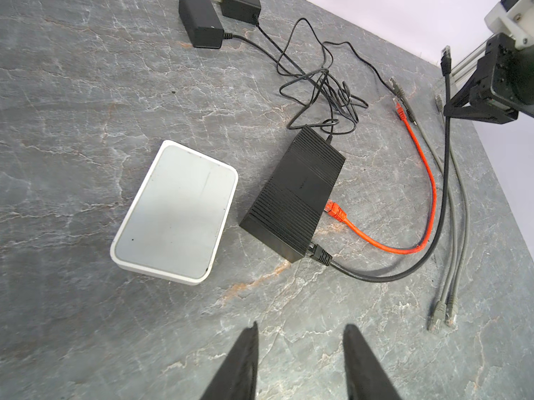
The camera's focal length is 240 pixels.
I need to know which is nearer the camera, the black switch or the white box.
The white box
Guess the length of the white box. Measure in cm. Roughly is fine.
11 cm
